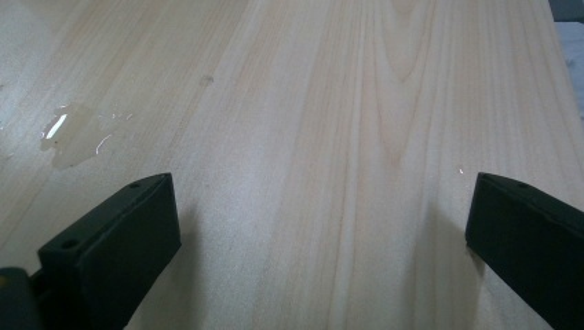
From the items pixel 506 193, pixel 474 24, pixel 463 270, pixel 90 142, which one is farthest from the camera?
pixel 474 24

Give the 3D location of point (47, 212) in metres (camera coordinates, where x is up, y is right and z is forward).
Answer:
(-0.016, -0.083, 0.100)

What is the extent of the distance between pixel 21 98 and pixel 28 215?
0.055 meters

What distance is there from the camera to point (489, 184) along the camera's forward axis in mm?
75

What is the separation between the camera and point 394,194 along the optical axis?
104mm

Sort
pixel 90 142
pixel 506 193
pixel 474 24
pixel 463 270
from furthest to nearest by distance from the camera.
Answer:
pixel 474 24 > pixel 90 142 > pixel 463 270 > pixel 506 193

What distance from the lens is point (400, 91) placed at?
0.125 m

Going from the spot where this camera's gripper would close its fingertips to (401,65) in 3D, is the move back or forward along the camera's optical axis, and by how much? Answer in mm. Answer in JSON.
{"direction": "forward", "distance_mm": 18}

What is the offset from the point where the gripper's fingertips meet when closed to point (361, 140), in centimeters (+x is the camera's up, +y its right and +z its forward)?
(1.7, 1.7, 0.0)

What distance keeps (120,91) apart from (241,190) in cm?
7.0

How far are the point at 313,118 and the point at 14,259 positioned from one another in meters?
0.110

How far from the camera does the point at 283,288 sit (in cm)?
9.0

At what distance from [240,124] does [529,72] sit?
0.128 meters

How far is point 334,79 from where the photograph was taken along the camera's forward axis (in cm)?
12.8

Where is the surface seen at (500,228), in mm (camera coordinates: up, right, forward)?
(-16, 51, 73)

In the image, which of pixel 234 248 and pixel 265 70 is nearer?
pixel 234 248

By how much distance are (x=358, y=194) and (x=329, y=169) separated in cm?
1.3

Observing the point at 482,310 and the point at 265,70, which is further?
the point at 265,70

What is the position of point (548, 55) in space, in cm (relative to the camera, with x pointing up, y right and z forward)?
(5.0, 11.6, 13.5)

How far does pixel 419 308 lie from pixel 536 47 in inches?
5.21

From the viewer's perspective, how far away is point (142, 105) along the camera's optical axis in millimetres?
121

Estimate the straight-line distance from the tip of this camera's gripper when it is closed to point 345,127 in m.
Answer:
0.025

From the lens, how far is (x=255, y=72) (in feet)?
0.425

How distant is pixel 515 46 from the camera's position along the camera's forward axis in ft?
0.452

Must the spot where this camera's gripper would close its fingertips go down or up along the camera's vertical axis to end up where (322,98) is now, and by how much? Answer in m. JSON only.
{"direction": "up", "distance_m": 0.035}

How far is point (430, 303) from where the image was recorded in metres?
0.088
